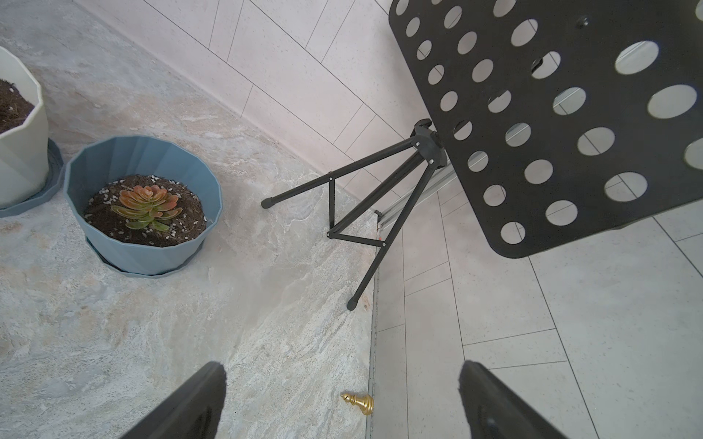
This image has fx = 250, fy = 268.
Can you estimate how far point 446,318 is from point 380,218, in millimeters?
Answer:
340 mm.
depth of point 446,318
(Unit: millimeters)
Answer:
464 mm.
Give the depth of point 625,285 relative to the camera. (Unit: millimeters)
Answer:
285 mm.
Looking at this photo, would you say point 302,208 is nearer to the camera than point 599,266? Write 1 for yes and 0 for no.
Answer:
0
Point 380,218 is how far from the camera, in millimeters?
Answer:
734 mm.
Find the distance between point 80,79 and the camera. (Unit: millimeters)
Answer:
408 mm.
